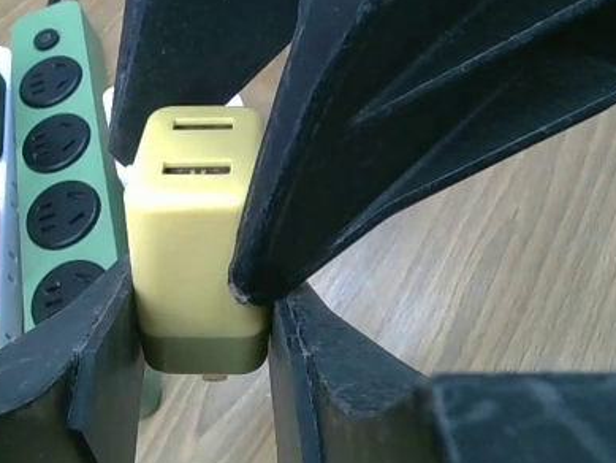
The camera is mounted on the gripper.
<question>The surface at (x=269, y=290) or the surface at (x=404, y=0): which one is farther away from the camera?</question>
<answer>the surface at (x=269, y=290)</answer>
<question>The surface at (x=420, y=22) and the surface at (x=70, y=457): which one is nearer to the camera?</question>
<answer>the surface at (x=70, y=457)</answer>
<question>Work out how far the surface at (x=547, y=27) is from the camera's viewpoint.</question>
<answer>about 9.7 cm</answer>
